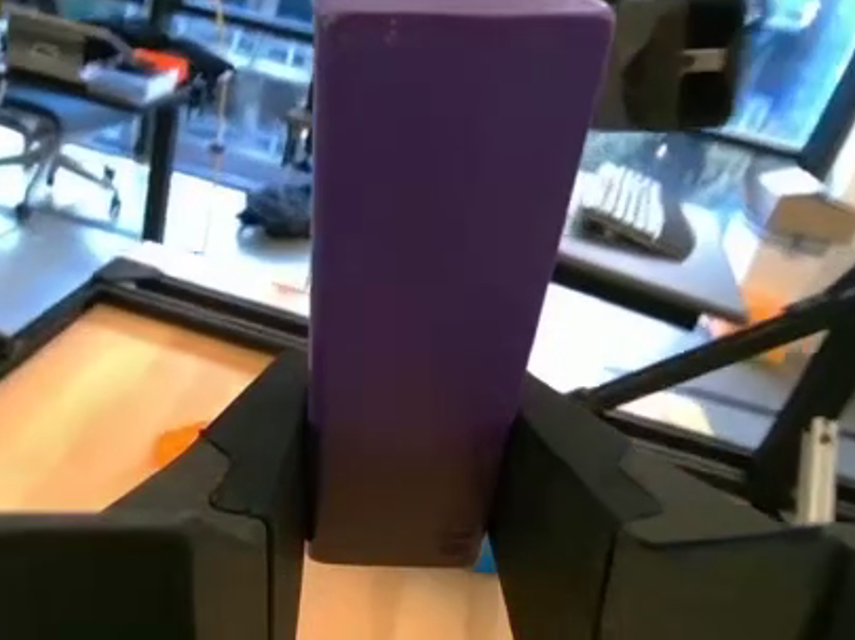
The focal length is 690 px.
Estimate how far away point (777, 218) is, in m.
2.930
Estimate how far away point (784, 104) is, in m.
3.110
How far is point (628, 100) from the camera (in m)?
0.319
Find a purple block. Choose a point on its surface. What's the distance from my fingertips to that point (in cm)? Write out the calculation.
Where the fingertips would meet: at (399, 385), depth ≈ 11.0 cm
Purple block: at (459, 60), depth ≈ 6.3 cm
Forward = object depth - fingertip depth = 6.3 - 11.0 = -4.7 cm
Right of the fingertips ≈ 0.1 cm
Down from the fingertips ≈ -3.8 cm
Straight-line distance = sqrt(forward^2 + right^2 + down^2) = sqrt((-4.7)^2 + 0.1^2 + (-3.8)^2) = 6.0 cm
